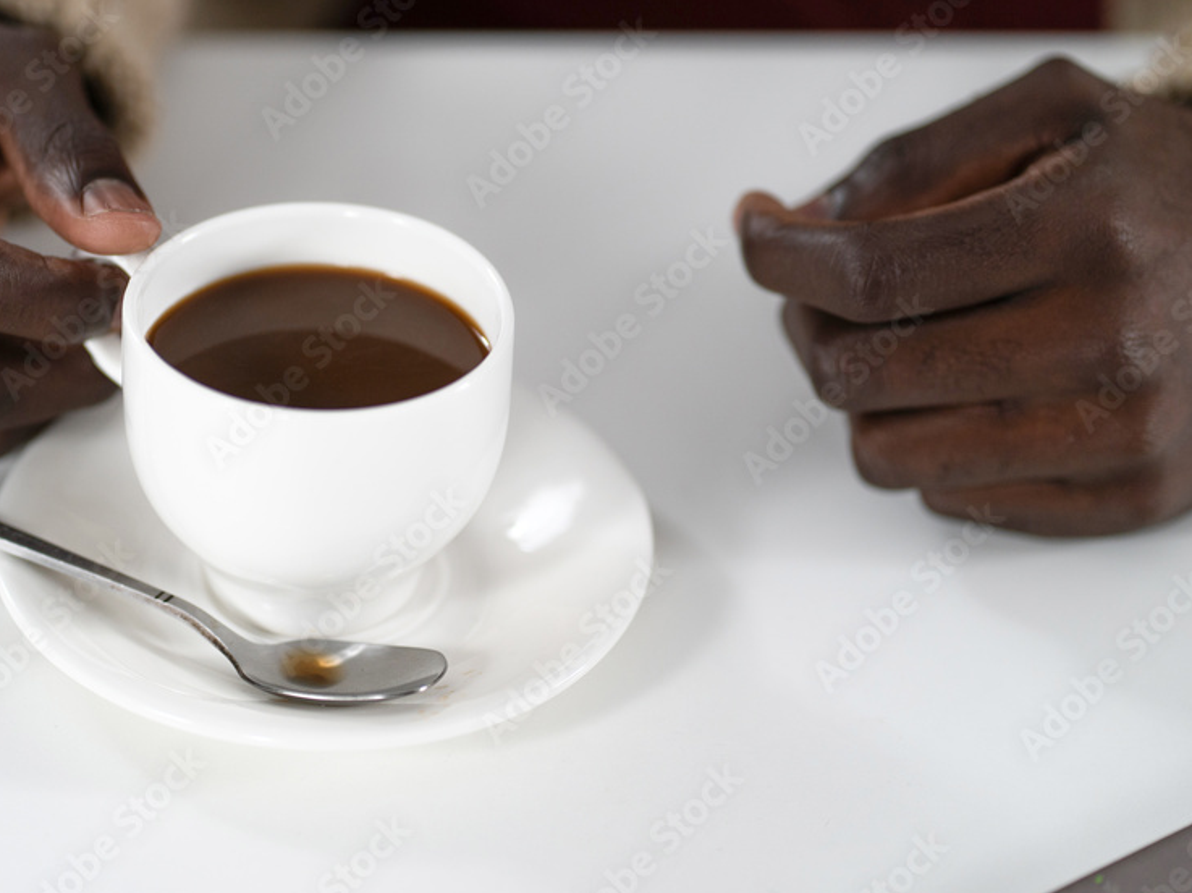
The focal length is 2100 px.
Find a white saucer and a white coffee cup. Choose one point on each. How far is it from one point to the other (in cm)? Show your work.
White saucer: at (466, 607), depth: about 47.7 cm
White coffee cup: at (306, 465), depth: about 42.6 cm
Gap in the image plane: about 4.8 cm
Depth gap = 47.7 - 42.6 = 5.1 cm
Straight-line distance = sqrt(gap in the image plane^2 + depth gap^2) = sqrt(4.8^2 + 5.1^2) = 7.0 cm
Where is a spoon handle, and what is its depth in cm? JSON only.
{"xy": [26, 547], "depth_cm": 45.2}
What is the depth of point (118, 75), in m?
0.576
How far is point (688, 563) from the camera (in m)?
0.502
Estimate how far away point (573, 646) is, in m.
0.451
